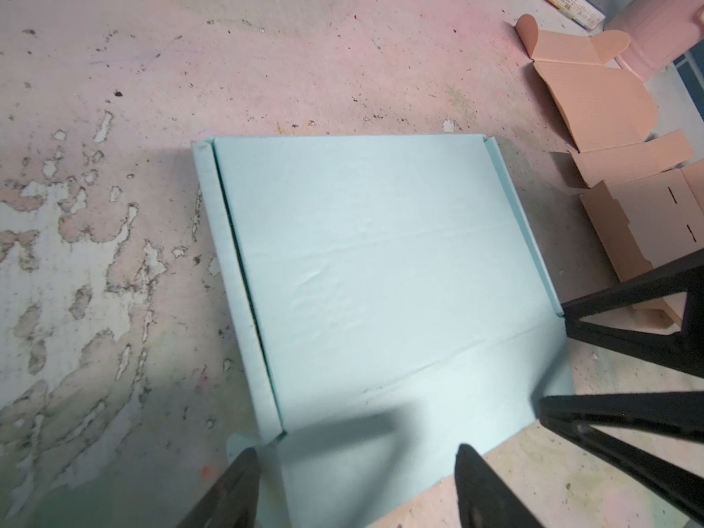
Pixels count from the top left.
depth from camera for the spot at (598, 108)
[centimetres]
Approximately 34.1 centimetres
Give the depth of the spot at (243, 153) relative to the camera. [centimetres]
Approximately 11.9 centimetres
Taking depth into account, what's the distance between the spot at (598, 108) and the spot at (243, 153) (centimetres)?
Approximately 40.5 centimetres
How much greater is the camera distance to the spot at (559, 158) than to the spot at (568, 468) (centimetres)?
Approximately 10.7 centimetres
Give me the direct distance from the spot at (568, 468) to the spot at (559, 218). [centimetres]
Approximately 17.8 centimetres
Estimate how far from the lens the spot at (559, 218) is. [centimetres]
Approximately 25.2 centimetres
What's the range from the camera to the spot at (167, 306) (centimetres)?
Approximately 12.8 centimetres
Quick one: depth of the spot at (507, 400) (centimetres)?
Approximately 12.9 centimetres
